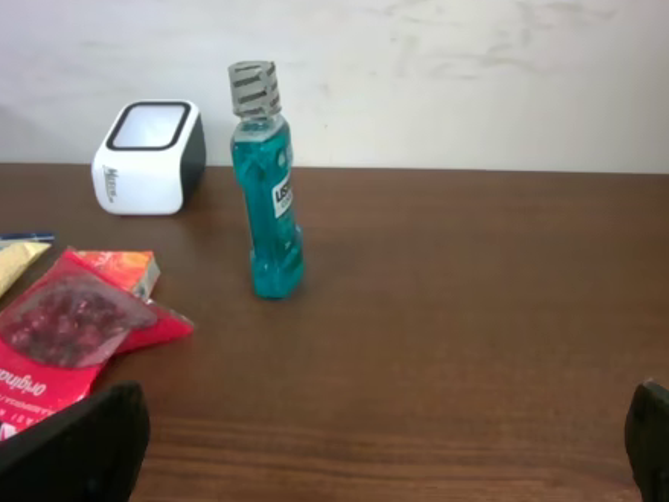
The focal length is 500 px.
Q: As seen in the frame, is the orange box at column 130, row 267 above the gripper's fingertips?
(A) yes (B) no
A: A
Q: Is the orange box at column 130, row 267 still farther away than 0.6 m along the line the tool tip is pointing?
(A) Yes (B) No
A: B
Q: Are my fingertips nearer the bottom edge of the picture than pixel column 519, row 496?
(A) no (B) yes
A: A
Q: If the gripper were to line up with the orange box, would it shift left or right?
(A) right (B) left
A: B
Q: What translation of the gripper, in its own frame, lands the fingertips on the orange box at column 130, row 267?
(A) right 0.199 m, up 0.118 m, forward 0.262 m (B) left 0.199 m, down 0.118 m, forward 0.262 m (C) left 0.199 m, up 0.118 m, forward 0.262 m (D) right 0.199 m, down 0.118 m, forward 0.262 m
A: B
